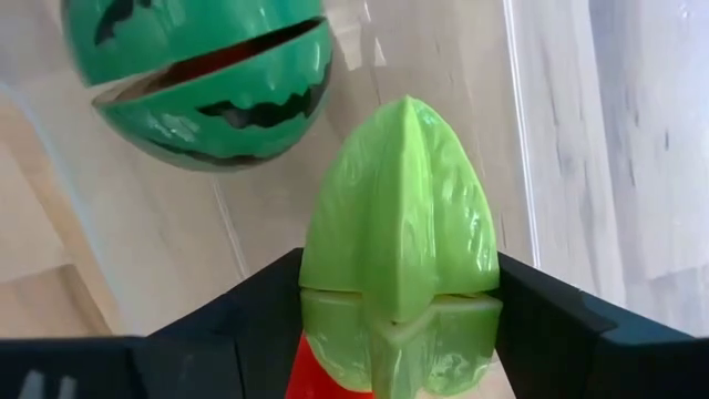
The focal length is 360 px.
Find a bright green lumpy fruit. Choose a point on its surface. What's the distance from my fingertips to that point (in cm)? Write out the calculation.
Where the fingertips would meet: pixel (396, 263), depth: about 10.9 cm
Bright green lumpy fruit: pixel (400, 272), depth: about 7.4 cm
Ahead = object depth - fingertip depth = 7.4 - 10.9 = -3.5 cm
Right of the fingertips: about -0.2 cm
Down from the fingertips: about -0.4 cm
Straight-line distance = sqrt(ahead^2 + right^2 + down^2) = sqrt((-3.5)^2 + (-0.2)^2 + (-0.4)^2) = 3.5 cm
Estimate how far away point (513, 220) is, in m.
0.144
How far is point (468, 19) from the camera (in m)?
0.124
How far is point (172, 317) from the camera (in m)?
0.156
